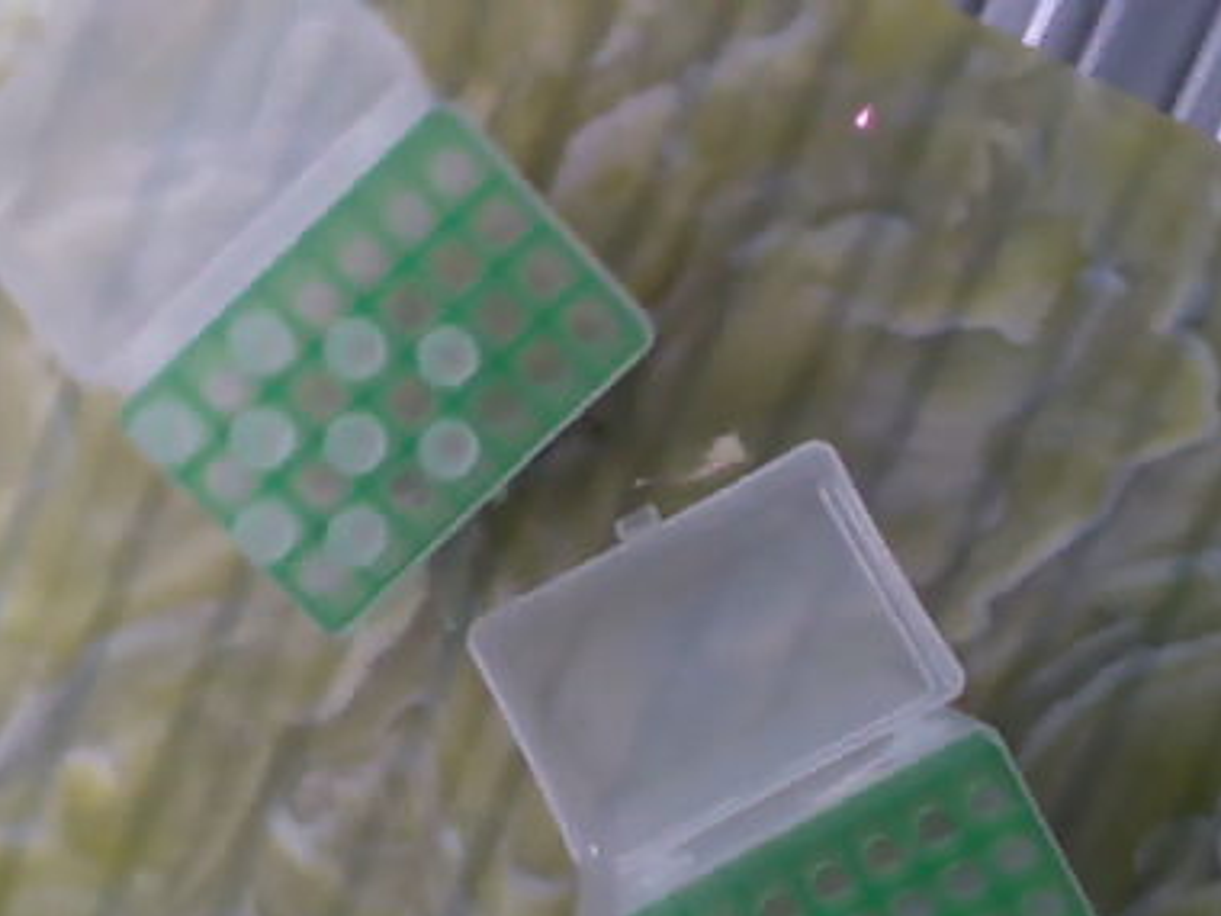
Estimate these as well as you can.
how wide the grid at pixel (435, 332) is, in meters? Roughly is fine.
0.08 meters wide.
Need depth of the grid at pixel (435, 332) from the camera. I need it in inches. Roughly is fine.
Its depth is about 15 inches.
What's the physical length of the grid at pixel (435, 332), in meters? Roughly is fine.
Probably 0.12 meters.
